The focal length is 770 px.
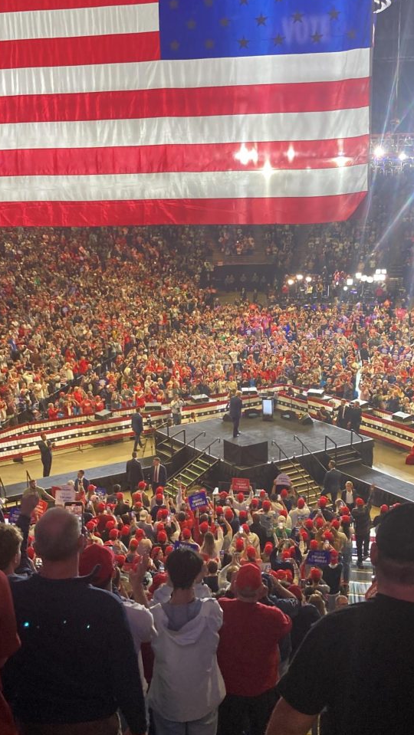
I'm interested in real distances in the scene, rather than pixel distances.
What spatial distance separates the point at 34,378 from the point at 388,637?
2348 cm

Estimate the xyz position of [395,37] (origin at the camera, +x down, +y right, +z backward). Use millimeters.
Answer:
(-15378, 8788, -36215)

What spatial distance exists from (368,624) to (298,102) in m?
6.89

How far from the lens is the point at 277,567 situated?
34.5 feet

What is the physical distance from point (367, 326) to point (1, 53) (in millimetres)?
24524

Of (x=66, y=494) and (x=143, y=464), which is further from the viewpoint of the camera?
(x=143, y=464)

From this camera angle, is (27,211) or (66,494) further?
(66,494)

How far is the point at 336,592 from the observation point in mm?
10189

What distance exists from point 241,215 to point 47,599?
5929 mm

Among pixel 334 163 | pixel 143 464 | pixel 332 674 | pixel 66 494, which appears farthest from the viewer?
pixel 143 464

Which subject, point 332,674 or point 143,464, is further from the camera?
point 143,464

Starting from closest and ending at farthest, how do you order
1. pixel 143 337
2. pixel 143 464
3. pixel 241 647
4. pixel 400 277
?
pixel 241 647, pixel 143 464, pixel 143 337, pixel 400 277

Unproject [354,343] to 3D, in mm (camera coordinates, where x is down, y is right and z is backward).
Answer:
(-919, 5716, -29779)

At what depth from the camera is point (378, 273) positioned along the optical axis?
123 feet

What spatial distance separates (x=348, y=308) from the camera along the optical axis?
3550 centimetres

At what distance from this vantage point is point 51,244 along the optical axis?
35.8m

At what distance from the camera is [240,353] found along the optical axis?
2925 centimetres

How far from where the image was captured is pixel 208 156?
27.4 ft

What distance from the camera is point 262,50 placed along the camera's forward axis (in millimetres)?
8031

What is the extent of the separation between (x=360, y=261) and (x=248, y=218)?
33.7m

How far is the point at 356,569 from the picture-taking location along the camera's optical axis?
14.3 m

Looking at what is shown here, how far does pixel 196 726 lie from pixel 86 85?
6.64 meters

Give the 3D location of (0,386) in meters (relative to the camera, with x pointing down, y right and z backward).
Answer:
(0.60, -6.44, -24.22)
